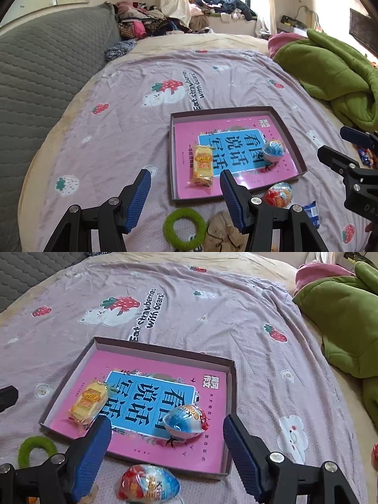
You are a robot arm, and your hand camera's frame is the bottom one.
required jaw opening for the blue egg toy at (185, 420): 2.4 in
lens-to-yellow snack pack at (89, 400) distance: 12.1 in
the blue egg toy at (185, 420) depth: 10.3 in
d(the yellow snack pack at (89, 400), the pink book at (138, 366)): 5.0 in
